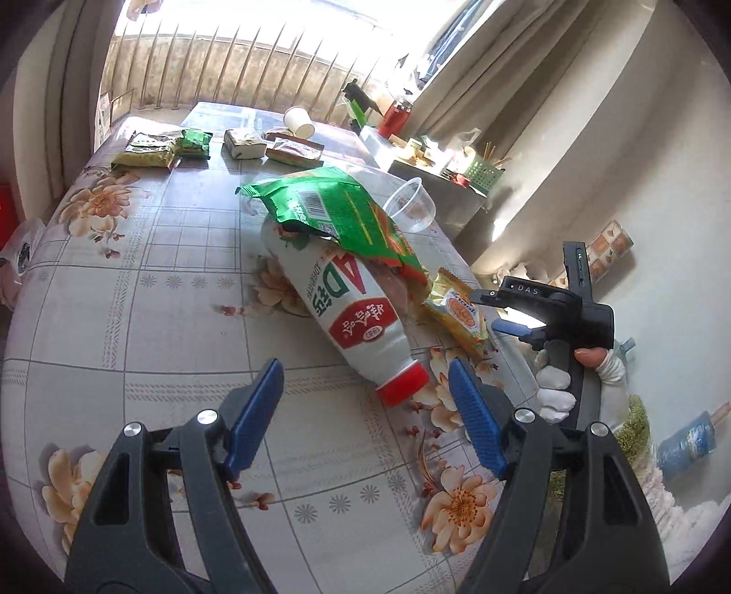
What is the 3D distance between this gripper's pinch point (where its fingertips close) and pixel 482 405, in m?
0.061

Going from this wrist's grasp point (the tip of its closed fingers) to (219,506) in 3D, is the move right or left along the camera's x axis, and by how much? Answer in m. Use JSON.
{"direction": "left", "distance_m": 0.033}

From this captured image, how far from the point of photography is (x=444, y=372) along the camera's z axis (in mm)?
274

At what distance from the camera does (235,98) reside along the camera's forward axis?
4.955 ft

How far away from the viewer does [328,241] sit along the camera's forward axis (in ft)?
0.731

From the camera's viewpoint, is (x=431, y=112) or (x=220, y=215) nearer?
(x=220, y=215)

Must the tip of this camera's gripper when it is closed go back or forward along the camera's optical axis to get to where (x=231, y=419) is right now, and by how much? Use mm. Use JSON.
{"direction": "back", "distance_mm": 57}

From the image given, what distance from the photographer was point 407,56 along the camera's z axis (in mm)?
1341

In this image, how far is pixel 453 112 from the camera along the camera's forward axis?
3.547 ft

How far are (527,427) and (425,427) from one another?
172 millimetres

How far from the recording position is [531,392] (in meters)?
0.308

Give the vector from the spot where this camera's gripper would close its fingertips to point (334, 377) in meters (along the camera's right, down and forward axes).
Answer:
(-0.027, 0.035, 0.087)

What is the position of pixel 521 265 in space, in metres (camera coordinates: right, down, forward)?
(0.933, -0.151, 1.515)

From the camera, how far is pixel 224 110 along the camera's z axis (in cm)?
59.1

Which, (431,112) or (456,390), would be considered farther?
(431,112)

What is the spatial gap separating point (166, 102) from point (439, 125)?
189.4cm

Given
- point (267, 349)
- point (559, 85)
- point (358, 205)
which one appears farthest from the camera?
point (559, 85)

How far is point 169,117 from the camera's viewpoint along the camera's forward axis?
1.252 meters

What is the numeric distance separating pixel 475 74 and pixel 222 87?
1655 mm

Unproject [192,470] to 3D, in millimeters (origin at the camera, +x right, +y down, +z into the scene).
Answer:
(-44, 46, 50)

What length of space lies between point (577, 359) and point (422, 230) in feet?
1.048

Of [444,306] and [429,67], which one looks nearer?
[444,306]

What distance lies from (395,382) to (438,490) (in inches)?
4.19

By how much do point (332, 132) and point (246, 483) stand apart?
870 mm

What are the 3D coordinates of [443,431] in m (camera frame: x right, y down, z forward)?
(0.068, 0.127, 0.225)

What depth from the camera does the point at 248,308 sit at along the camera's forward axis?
0.729ft

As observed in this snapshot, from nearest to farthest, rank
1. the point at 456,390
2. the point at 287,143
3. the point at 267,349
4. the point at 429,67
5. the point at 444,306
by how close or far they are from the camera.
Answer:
the point at 456,390
the point at 267,349
the point at 444,306
the point at 287,143
the point at 429,67
